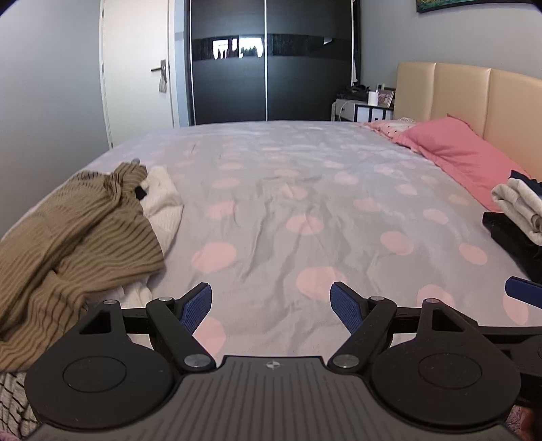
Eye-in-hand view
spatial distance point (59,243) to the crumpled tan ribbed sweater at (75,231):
4 cm.
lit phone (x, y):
Can't see any lit phone.
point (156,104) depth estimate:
216 cm.
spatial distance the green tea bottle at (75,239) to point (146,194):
Not visible.
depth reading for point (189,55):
200 cm.
